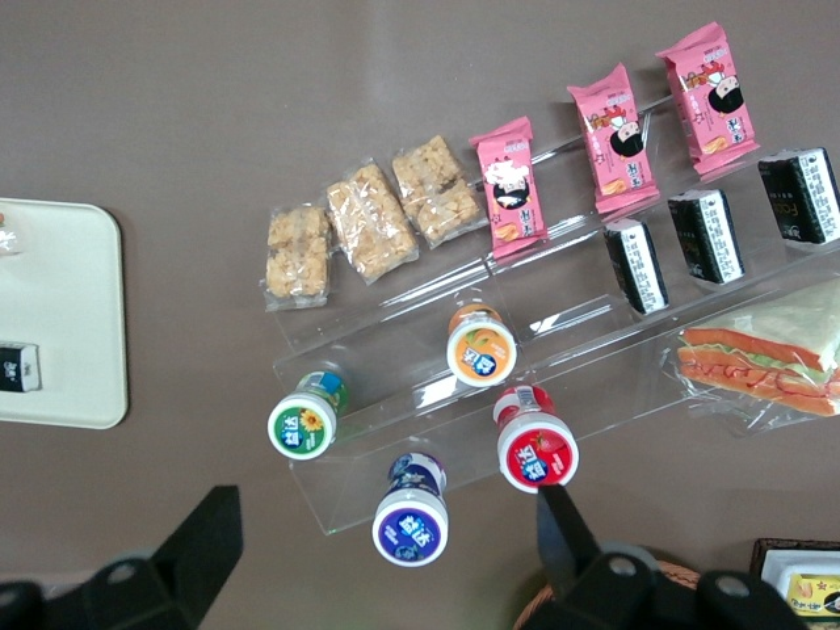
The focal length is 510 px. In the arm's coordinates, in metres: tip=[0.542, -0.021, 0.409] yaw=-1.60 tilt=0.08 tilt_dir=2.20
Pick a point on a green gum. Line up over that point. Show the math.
Green gum: pixel (306, 423)
Where the gripper would land: (443, 296)
Error right in the picture ~ -0.109 m
Error up in the picture ~ -0.081 m
Picture right, in the arm's axes = (cos(yaw), sin(yaw)) = (cos(-1.60), sin(-1.60)) = (-0.029, -1.000)
Picture up, in the arm's axes = (-sin(yaw), cos(yaw)) = (1.000, -0.029)
Move = error right * picture right + error up * picture up = -0.109 * (-0.029, -1.000) + (-0.081) * (1.000, -0.029) = (-0.078, 0.111) m
Target = tip + move = (0.542, -0.021) + (-0.078, 0.111) = (0.464, 0.090) m
Distance to move = sqrt((-0.078)**2 + 0.111**2) = 0.136 m
Lined up already (within 0.02 m)? 0.136 >= 0.02, so no
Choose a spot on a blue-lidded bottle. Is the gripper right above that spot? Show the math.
Blue-lidded bottle: pixel (410, 521)
Where the gripper would land: (443, 296)
Error right in the picture ~ -0.017 m
Error up in the picture ~ -0.132 m
Picture right, in the arm's axes = (cos(yaw), sin(yaw)) = (cos(-1.60), sin(-1.60)) = (-0.029, -1.000)
Picture up, in the arm's axes = (-sin(yaw), cos(yaw)) = (1.000, -0.029)
Move = error right * picture right + error up * picture up = -0.017 * (-0.029, -1.000) + (-0.132) * (1.000, -0.029) = (-0.132, 0.021) m
Target = tip + move = (0.542, -0.021) + (-0.132, 0.021) = (0.410, 0.000) m
Distance to move = sqrt((-0.132)**2 + 0.021**2) = 0.134 m
Lined up (within 0.02 m)? 0.134 >= 0.02, so no
